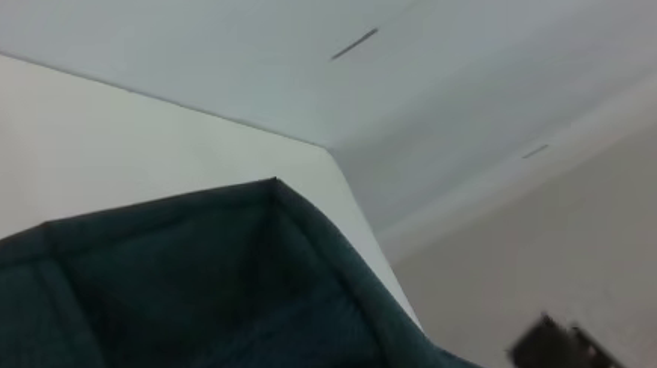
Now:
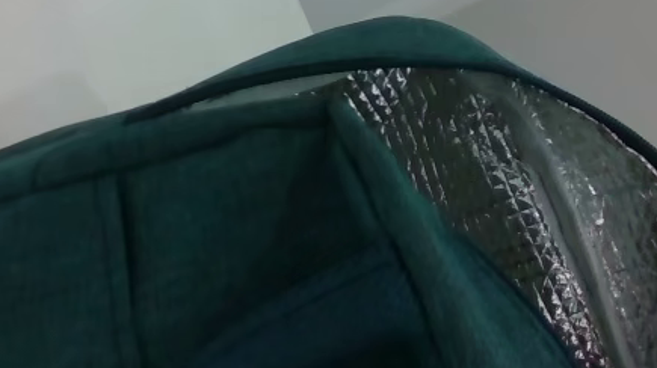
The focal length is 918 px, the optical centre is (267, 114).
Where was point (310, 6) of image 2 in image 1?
[378, 204]
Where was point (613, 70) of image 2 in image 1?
out of view
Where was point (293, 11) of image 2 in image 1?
[359, 220]
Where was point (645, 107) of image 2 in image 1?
out of view
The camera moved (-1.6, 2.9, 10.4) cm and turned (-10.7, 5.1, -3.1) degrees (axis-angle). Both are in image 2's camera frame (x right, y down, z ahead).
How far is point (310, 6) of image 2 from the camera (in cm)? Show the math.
In image 1: (378, 204)
Lens distortion: small
With the camera's turn undone = (378, 204) rotated by (10.7, -5.1, 3.1) degrees = (295, 36)
Disparity in y = 36 - 6 = 30 px
Pixels from centre = 36 - 114 = -78 px
Depth = (focal length * move down - pixels from centre * move ahead) / disparity = (918 * 2.9 - (-78) * 10.4) / 30 = (2662.2 - (-811.2)) / 30 = 3473.4 / 30 = 115.8 cm
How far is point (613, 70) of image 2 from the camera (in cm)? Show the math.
In image 1: out of view, so can't triangulate
Depth ≈ 139.7 cm
